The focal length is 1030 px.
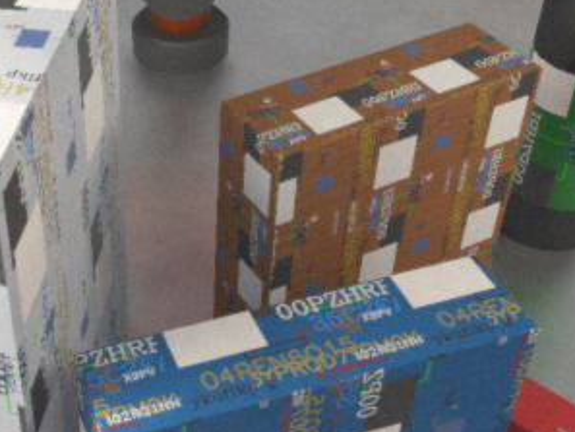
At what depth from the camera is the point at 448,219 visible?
0.637 meters

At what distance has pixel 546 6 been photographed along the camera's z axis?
0.723 meters

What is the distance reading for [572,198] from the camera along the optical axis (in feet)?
2.571

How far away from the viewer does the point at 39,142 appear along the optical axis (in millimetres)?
436

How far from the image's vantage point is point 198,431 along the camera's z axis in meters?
0.478

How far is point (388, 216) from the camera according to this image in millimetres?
601

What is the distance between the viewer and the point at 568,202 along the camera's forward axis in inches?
30.95

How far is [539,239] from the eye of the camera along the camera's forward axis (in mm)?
810

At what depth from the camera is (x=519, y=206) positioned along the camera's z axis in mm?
803
